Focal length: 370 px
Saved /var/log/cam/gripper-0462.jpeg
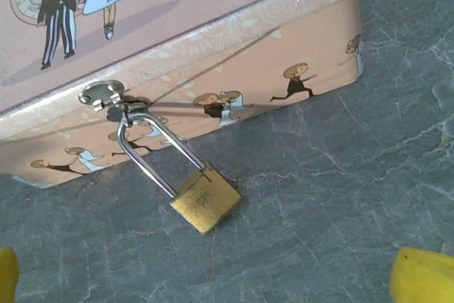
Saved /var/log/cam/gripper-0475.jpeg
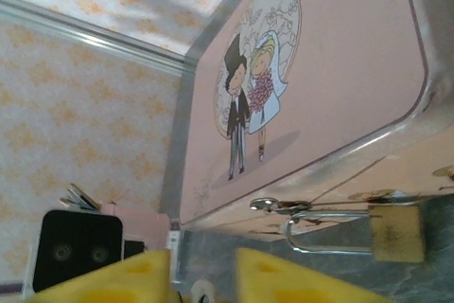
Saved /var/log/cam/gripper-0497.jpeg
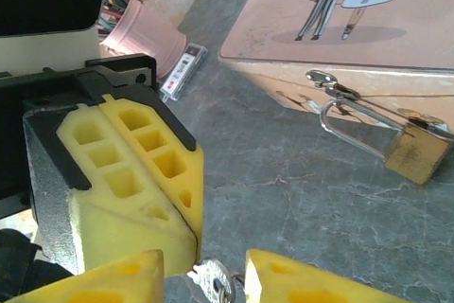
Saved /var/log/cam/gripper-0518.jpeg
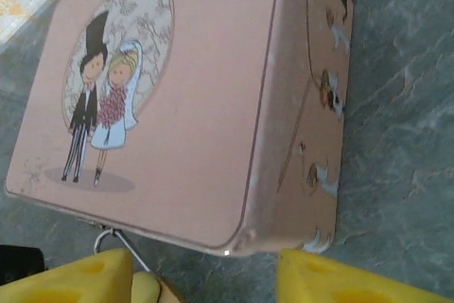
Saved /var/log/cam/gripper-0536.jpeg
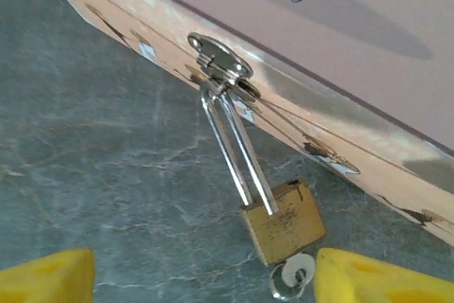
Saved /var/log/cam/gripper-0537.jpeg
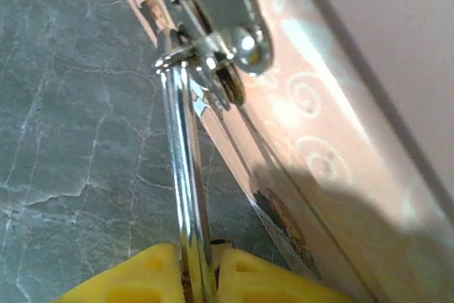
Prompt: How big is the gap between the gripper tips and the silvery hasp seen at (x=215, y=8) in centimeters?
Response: Roughly 6.5 centimetres

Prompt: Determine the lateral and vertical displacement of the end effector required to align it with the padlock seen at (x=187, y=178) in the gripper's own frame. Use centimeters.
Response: Left by 0.4 centimetres, up by 3.0 centimetres

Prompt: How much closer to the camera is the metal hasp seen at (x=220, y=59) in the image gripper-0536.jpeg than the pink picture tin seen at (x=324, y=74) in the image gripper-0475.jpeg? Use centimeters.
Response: 6.6 centimetres

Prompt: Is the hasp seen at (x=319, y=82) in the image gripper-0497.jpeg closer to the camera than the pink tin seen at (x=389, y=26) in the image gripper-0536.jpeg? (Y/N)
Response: N

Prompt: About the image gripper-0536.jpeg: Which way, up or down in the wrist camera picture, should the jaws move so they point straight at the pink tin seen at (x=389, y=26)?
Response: Up

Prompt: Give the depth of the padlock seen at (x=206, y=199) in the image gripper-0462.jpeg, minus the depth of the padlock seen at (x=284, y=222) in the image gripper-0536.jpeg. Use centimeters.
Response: 4.3 centimetres

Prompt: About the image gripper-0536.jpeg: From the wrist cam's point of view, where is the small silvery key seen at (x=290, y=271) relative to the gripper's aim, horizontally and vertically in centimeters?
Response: Right by 3.7 centimetres, down by 5.3 centimetres

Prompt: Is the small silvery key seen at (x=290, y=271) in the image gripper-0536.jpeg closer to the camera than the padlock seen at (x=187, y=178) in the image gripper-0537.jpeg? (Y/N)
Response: N

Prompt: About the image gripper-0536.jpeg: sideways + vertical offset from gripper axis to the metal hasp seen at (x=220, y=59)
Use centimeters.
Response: Right by 0.5 centimetres, up by 4.2 centimetres

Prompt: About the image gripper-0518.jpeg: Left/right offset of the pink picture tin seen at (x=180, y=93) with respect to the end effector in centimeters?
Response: Left by 1.2 centimetres

